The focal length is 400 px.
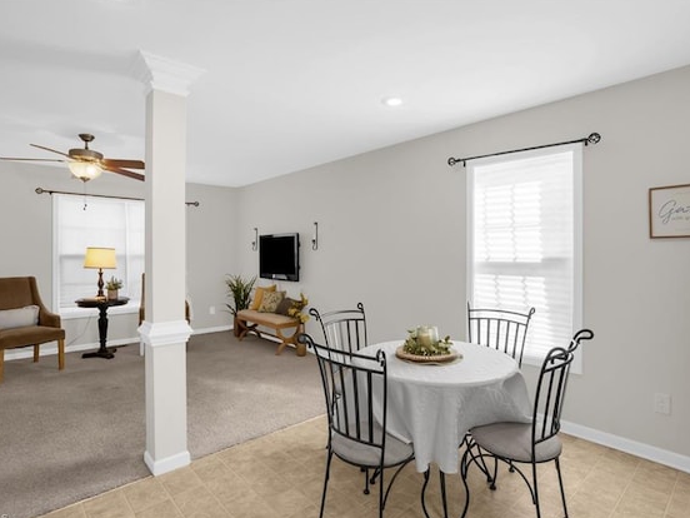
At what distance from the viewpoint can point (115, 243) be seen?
236 inches

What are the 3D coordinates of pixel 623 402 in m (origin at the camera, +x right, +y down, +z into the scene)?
(1.92, 0.99, 2.72)

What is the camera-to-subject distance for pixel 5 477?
8.22ft

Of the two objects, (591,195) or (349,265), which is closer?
(591,195)

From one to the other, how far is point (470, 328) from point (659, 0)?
246cm

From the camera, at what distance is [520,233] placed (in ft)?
10.7

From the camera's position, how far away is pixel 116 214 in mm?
5999

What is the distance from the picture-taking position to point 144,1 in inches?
76.2

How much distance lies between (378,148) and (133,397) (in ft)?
11.6

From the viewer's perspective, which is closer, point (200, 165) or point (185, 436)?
point (185, 436)

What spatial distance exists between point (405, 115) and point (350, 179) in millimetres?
1554

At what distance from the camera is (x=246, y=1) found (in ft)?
6.32

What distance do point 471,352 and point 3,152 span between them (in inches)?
217

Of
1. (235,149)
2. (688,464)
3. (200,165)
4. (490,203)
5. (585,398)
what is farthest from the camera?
(200,165)

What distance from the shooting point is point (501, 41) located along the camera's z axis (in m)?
2.23

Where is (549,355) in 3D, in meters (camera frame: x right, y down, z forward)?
(0.88, 0.42, 1.71)

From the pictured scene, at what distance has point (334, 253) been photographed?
518 cm

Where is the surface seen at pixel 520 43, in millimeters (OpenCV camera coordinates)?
(992, -1215, 2241)

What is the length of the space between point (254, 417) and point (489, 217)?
8.66ft

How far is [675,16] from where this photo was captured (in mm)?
1980

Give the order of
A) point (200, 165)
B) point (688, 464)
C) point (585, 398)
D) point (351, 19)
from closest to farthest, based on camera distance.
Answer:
point (351, 19), point (688, 464), point (585, 398), point (200, 165)

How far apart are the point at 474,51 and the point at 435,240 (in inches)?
72.9

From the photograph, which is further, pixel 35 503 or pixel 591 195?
pixel 591 195
